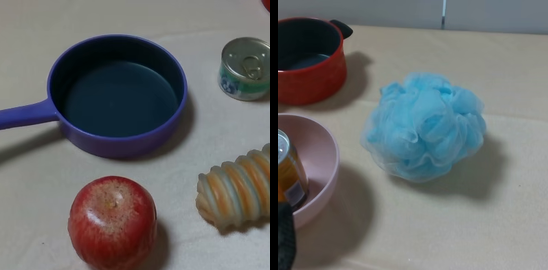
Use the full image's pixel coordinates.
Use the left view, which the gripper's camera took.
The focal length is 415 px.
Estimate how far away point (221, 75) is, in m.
0.470
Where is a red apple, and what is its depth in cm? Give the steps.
Pixel: (113, 222)
Edge pixels: (78, 193), (148, 255)
Size in the image = √((148 - 78)² + (255 - 193)²) = 94 px
True size ≈ 7.5 cm
Distance = focal length · true size / size in the image = 415 · 7.5 / 94 = 33.1 cm
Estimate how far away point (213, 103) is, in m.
0.471
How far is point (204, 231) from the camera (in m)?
0.389
